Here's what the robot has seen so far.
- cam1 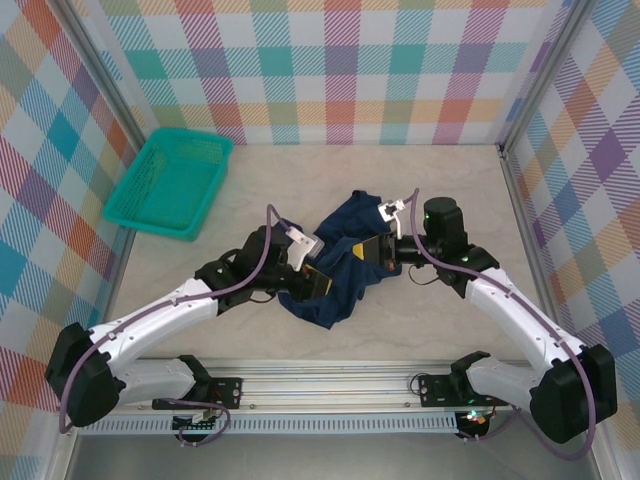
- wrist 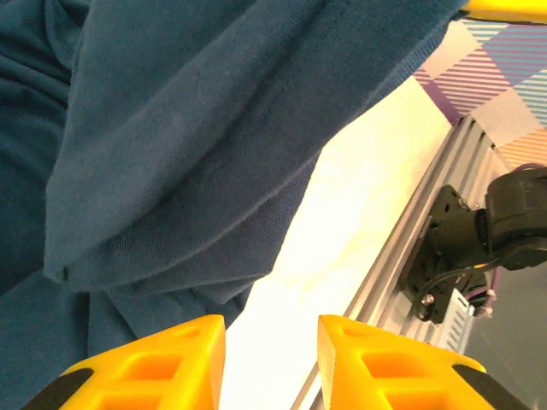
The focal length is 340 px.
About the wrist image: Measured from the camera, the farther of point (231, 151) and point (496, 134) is point (496, 134).
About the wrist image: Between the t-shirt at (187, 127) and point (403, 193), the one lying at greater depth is point (403, 193).
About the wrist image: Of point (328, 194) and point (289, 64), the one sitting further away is point (328, 194).
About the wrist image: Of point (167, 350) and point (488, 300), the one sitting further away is point (488, 300).
